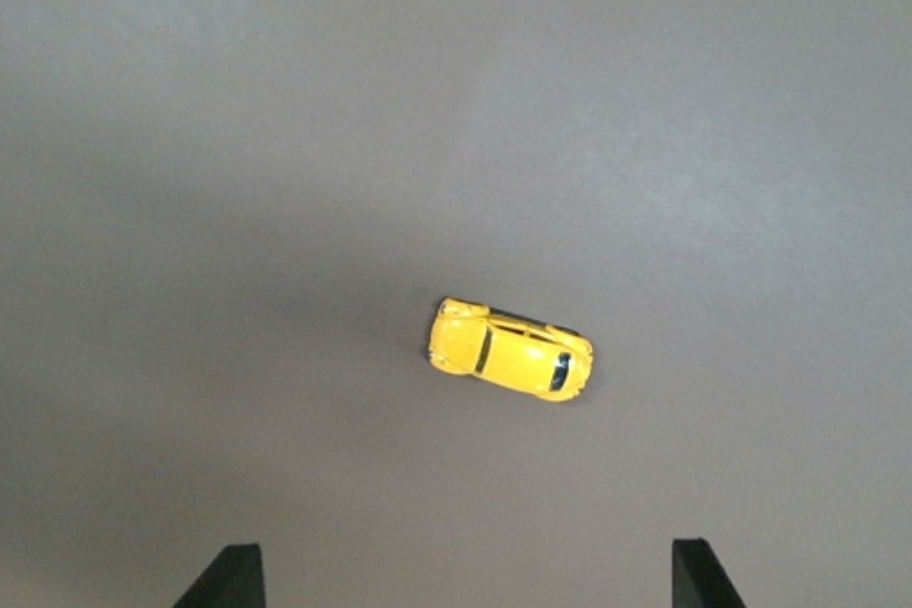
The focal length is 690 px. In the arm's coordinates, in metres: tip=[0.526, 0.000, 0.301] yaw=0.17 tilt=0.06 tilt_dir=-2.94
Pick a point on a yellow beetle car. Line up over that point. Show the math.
Yellow beetle car: at (508, 349)
Spot straight below the gripper: (519, 344)
Error right in the image ≈ -0.007 m
Error up in the image ≈ -0.003 m
Image right, in the arm's axes = (cos(yaw), sin(yaw)) = (cos(0.17), sin(0.17)) = (0.986, 0.169)
Image up, in the arm's axes = (-sin(yaw), cos(yaw)) = (-0.169, 0.986)
Move = error right × image right + error up × image up = -0.007 × (0.986, 0.169) + (-0.003) × (-0.169, 0.986) = (-0.006, -0.004) m
Goal = tip + move = (0.526, 0.000) + (-0.006, -0.004) = (0.520, -0.004) m
Length of the move = √((-0.006)² + (-0.004)²) = 0.007 m
Lined up already (within 0.02 m)? 0.007 < 0.02, so yes
